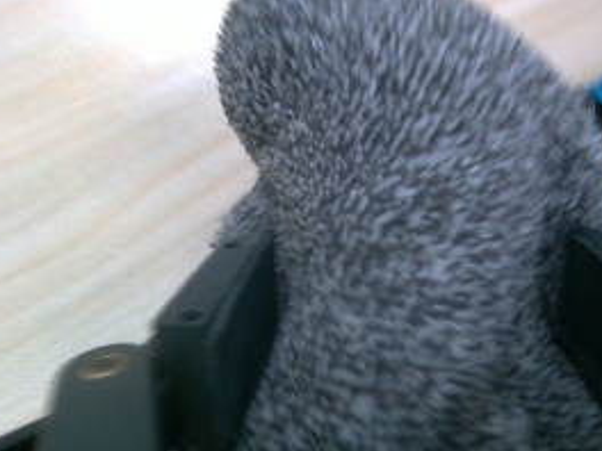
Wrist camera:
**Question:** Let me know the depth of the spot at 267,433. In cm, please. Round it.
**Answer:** 7cm.

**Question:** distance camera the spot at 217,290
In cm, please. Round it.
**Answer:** 7cm.

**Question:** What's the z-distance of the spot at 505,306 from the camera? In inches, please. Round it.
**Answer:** 3in.

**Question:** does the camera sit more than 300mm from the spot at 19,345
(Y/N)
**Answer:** N.

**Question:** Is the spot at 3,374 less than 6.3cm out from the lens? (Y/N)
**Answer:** N.

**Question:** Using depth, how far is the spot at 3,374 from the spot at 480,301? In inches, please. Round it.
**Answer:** 4in.

